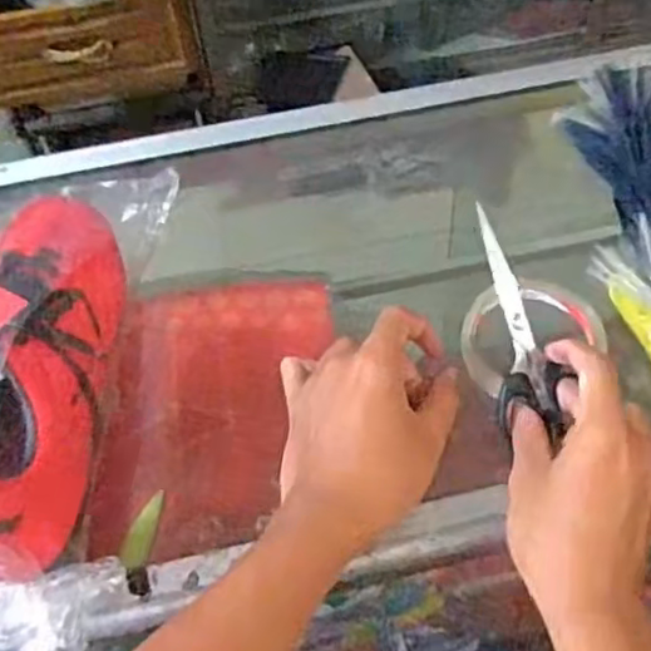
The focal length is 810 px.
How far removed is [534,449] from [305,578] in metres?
0.151

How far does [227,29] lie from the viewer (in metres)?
1.723

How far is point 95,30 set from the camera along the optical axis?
4.630 feet

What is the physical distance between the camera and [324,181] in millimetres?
1921

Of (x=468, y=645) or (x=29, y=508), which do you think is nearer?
(x=29, y=508)

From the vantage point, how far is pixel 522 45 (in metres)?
1.920

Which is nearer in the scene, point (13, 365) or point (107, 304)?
point (13, 365)

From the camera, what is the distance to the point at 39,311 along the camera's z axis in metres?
0.459

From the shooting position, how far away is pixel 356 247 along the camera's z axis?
6.501 feet

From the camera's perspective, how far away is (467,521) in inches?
18.87

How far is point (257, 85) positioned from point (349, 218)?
1.259 feet

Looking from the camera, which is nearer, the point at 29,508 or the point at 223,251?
the point at 29,508

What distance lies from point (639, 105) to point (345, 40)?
134.0 centimetres

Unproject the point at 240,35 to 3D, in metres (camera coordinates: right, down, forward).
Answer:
(-0.189, -0.642, 1.740)

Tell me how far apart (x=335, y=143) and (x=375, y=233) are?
0.241 meters

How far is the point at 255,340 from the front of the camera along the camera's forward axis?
2.397 ft

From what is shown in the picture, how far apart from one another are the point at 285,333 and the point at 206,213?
1.246 metres

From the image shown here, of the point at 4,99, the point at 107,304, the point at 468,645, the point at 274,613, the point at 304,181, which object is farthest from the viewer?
the point at 304,181

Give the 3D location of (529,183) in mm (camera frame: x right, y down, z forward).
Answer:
(497, -345, 1928)

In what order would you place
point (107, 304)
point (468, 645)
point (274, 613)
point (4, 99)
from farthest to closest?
point (4, 99)
point (468, 645)
point (107, 304)
point (274, 613)

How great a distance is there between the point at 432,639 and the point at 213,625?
82.9 centimetres

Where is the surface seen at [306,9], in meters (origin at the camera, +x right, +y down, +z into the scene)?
(-0.042, -0.711, 1.757)

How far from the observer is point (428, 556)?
0.473 metres
